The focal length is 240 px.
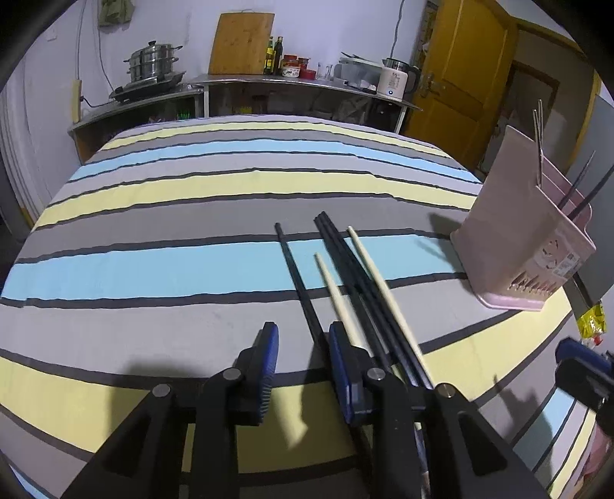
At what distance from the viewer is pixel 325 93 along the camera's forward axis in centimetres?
115.1

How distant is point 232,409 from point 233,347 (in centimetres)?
5.8

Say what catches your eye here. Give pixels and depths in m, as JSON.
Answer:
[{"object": "pale stick", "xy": [338, 299], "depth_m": 0.145}]

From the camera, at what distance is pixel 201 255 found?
0.155 m

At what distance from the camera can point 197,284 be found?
0.459 ft

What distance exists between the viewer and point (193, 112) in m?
0.813

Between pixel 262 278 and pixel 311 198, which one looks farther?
pixel 311 198

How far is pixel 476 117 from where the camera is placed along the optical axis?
1.107m

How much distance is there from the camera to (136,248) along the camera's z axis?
0.487 feet

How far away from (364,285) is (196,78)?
4.285 feet

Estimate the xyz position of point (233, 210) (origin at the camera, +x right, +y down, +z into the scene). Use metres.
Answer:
(-0.059, -0.048, 0.188)

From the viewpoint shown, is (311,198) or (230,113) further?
(230,113)

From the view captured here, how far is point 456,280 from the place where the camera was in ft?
0.575

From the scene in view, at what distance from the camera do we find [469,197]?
0.305 metres

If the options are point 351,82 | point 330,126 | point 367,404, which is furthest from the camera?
point 351,82

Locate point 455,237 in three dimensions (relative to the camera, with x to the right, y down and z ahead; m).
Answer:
(0.162, -0.033, 0.213)

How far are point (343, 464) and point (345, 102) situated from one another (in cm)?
155.7

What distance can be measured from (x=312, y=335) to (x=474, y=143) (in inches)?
80.82
